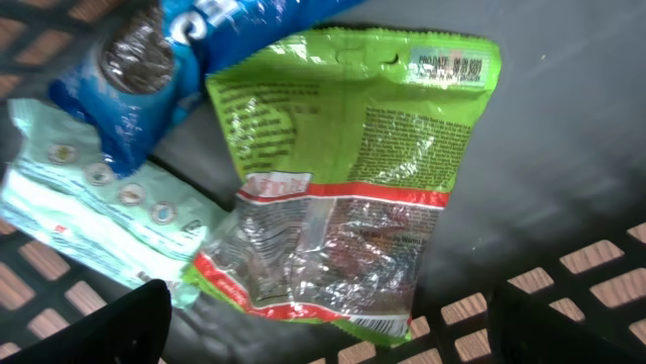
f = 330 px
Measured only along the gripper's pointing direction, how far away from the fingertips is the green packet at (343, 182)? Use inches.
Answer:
~2.8in
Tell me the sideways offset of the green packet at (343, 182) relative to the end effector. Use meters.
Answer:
0.010m to the right
